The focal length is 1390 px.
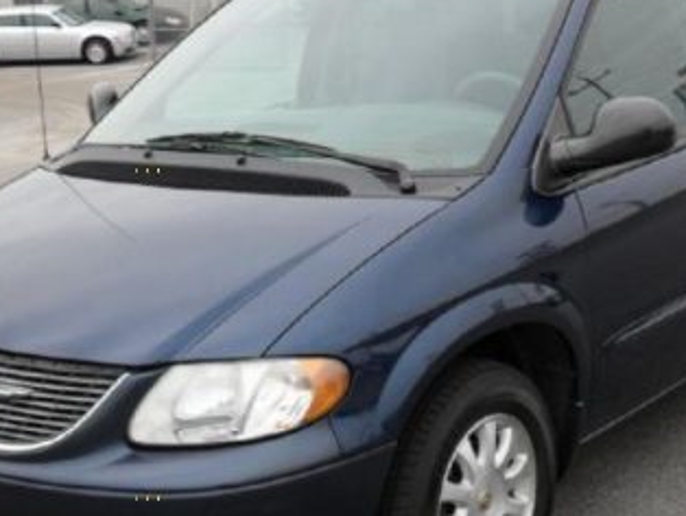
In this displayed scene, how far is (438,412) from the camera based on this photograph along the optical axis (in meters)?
3.35

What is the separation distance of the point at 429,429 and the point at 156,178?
1.22m

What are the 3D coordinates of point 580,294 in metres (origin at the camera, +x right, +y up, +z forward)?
(0.65, -0.10, 3.80)

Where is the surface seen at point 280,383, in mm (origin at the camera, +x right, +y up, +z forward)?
(-139, -282, 3116)

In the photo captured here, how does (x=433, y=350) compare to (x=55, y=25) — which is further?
(x=55, y=25)

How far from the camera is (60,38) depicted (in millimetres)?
32370

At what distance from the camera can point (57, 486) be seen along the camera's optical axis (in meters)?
3.11

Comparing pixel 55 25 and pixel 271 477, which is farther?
pixel 55 25

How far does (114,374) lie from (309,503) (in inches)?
20.6

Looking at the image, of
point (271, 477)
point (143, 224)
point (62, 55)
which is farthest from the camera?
point (62, 55)

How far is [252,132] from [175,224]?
69cm

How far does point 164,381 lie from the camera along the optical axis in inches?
122

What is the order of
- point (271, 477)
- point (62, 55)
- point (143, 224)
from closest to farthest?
1. point (271, 477)
2. point (143, 224)
3. point (62, 55)

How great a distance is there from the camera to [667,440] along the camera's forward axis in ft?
15.8

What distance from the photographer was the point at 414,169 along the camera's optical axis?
3.81 m

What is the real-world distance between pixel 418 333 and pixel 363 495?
0.40 meters

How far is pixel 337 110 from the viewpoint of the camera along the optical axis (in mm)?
4218

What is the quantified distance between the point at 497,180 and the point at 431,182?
18 cm

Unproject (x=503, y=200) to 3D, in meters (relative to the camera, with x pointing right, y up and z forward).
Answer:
(0.43, 0.15, 3.66)

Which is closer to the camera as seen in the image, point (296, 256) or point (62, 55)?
point (296, 256)

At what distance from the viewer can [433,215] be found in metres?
3.51

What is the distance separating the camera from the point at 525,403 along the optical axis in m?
3.58

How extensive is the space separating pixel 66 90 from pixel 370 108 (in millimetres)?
22048
